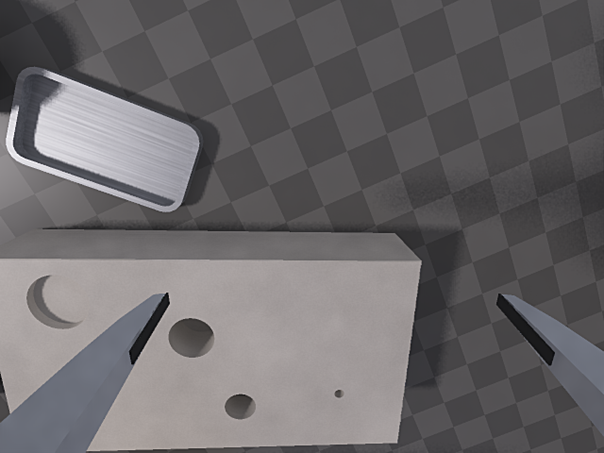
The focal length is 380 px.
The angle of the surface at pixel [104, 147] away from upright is 90 degrees.
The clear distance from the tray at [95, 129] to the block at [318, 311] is 1.4 cm.
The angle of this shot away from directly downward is 17 degrees.
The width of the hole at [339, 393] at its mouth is 0.6 cm.
